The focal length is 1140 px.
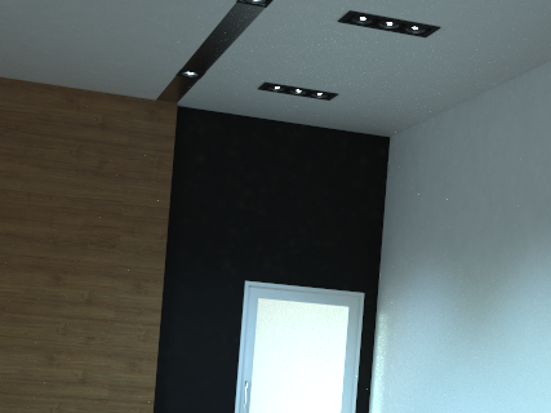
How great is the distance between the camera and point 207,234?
1077 centimetres

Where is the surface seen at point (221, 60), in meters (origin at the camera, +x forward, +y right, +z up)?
(9.14, -0.42, 1.12)

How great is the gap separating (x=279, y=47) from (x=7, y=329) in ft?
11.7

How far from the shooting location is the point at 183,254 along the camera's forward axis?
1069 cm

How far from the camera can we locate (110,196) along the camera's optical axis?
10.5 meters

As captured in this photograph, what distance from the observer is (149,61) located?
30.8ft

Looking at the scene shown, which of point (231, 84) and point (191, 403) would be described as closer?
point (231, 84)

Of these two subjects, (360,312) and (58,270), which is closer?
(58,270)

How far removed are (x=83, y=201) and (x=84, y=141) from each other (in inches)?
21.3

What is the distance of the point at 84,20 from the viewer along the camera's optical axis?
8.42 meters

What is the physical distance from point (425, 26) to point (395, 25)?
8.2 inches

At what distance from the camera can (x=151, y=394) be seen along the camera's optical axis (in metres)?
10.4

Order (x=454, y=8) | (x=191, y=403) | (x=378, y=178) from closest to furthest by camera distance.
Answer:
(x=454, y=8) < (x=191, y=403) < (x=378, y=178)

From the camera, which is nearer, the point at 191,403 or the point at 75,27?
the point at 75,27

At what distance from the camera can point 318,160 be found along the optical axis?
439 inches

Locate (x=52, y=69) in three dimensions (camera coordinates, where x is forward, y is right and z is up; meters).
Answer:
(9.90, -1.86, 1.13)

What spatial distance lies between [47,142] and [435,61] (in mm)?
3685

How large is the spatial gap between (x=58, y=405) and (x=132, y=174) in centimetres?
219

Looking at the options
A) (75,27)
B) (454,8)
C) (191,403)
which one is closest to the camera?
(454,8)

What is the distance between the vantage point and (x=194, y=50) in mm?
8959

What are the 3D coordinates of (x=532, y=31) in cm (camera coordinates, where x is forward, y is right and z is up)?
(775, 171, 115)

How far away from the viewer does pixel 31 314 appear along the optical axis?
10160 millimetres

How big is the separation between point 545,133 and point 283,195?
11.0 feet
